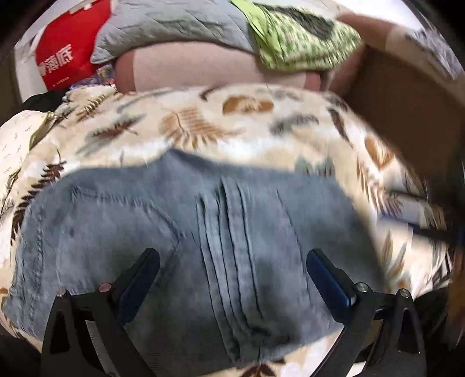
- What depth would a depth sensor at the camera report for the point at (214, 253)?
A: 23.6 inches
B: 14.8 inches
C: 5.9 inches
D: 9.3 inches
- C
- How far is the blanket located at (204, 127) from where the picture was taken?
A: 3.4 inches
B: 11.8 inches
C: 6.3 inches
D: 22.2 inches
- B
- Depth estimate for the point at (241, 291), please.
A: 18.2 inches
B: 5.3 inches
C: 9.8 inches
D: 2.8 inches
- B
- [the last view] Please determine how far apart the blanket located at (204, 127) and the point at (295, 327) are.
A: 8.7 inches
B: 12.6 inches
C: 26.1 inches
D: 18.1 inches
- B
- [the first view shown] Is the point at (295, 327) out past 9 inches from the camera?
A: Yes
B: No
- B
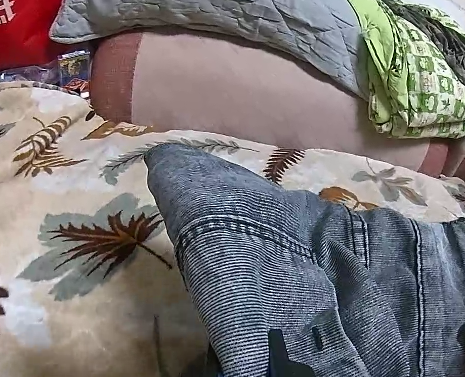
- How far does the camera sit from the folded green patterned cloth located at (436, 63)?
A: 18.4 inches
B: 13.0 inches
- A
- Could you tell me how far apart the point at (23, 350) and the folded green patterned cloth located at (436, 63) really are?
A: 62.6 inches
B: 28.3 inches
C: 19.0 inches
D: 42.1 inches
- B
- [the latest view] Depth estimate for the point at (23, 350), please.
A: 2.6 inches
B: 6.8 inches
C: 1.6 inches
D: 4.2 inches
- B
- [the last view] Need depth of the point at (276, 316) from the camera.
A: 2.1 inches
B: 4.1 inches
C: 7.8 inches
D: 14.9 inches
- B
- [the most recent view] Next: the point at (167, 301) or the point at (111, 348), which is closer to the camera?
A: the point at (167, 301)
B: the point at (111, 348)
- B
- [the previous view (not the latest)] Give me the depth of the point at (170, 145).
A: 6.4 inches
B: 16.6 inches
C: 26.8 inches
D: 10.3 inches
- D
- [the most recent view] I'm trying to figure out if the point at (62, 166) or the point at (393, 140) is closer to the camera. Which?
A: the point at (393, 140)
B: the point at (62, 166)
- B
